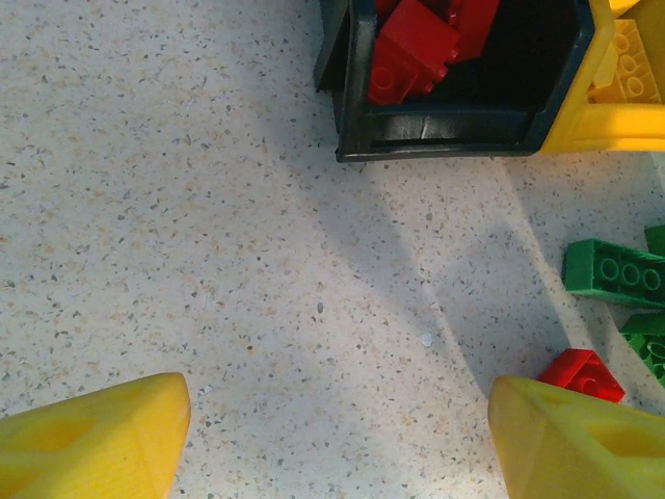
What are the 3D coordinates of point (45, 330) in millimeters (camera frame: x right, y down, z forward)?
(-131, 37, 183)

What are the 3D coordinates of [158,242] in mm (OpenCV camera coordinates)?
(-87, -3, 201)

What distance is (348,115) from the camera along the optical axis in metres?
0.188

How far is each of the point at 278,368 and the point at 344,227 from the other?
83 millimetres

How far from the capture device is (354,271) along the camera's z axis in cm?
22.4

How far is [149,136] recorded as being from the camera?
20.9 cm

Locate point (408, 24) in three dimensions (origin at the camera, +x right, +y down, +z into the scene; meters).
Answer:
(0.042, -0.122, 0.219)

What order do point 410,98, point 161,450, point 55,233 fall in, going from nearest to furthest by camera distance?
point 161,450 < point 55,233 < point 410,98

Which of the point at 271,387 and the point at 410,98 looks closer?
the point at 271,387

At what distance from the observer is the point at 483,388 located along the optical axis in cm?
23.1

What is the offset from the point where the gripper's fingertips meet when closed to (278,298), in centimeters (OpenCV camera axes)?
(-2.9, -0.8, 11.8)

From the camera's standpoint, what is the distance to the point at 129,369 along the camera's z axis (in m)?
0.188

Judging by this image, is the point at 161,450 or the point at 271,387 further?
the point at 271,387

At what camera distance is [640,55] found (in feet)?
0.891

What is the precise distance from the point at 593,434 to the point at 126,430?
79 mm

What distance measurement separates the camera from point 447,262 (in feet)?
0.783

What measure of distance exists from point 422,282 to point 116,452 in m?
0.189

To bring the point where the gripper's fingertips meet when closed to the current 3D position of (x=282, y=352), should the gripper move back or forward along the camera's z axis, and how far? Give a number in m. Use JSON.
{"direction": "forward", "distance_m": 0.114}

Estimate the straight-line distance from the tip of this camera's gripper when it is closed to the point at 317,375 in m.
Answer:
0.121

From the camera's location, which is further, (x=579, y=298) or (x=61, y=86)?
(x=579, y=298)

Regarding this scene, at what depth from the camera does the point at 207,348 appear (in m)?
0.198

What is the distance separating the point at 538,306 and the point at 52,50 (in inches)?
12.08

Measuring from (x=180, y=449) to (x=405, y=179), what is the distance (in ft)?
0.626

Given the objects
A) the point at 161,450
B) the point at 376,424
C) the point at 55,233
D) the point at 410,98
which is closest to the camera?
the point at 161,450

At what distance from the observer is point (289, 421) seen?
202 mm

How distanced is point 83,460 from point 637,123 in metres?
0.302

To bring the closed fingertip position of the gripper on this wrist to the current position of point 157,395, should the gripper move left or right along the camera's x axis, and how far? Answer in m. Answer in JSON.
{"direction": "left", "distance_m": 0.036}
